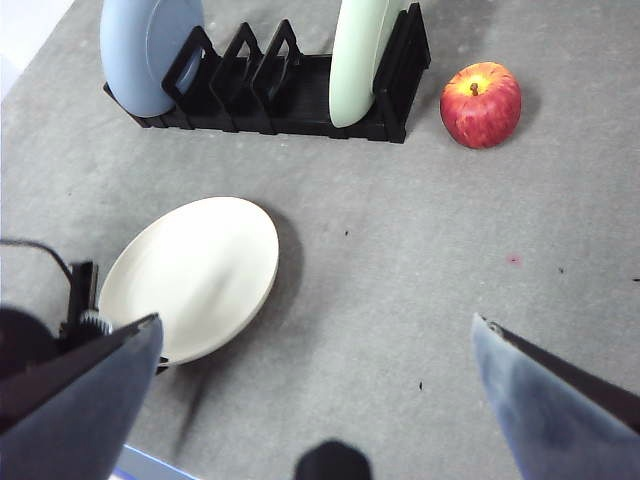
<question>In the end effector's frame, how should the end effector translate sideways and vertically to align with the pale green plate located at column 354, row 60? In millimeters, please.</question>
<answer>23mm to the right and 75mm up.</answer>
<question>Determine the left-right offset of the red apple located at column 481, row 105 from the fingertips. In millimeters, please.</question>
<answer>136mm to the right.</answer>
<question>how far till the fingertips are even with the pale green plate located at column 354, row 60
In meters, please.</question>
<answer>Approximately 0.286m.</answer>
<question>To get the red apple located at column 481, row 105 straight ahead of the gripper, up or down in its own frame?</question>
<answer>Up.</answer>
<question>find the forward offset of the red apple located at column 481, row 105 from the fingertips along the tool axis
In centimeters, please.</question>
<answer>Approximately 29.9cm.</answer>
